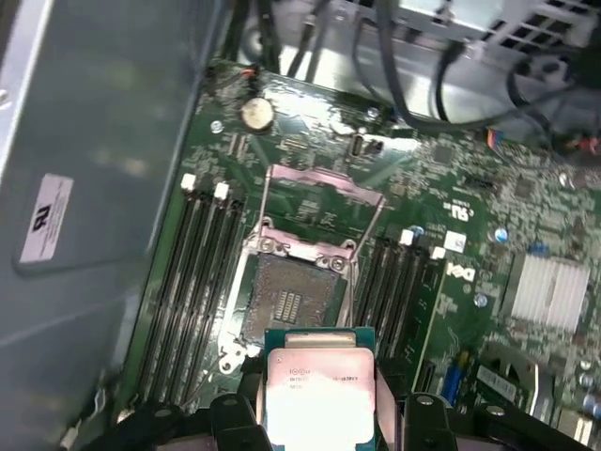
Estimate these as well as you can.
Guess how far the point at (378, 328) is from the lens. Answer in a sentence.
The distance between the lens and the point at (378, 328) is 9 inches.
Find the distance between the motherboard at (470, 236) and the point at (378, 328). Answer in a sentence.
The motherboard at (470, 236) and the point at (378, 328) are 3 inches apart.
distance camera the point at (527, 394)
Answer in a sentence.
The range from the camera to the point at (527, 394) is 7 inches.
